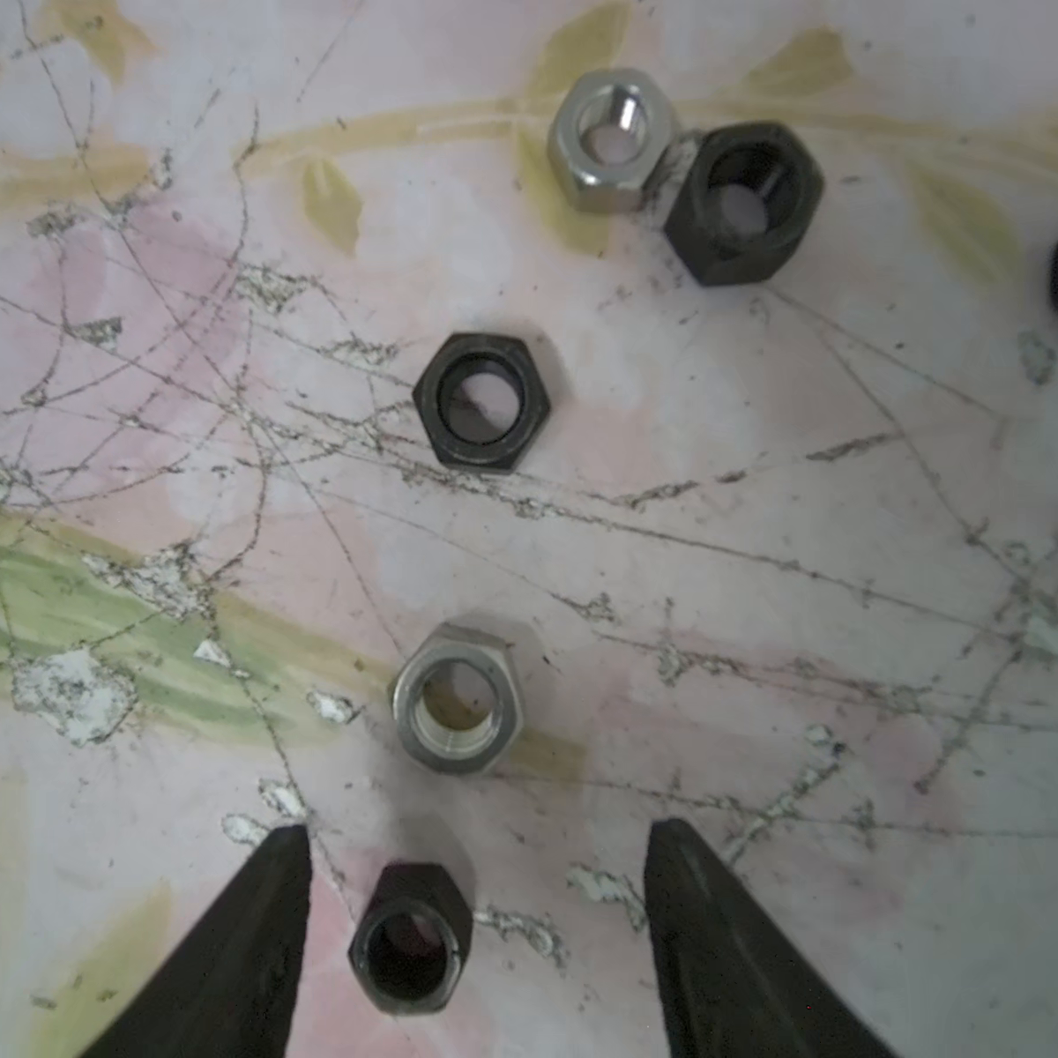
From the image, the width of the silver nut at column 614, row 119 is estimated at 2.2 centimetres.
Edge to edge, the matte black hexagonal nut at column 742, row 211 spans 2.3 centimetres.
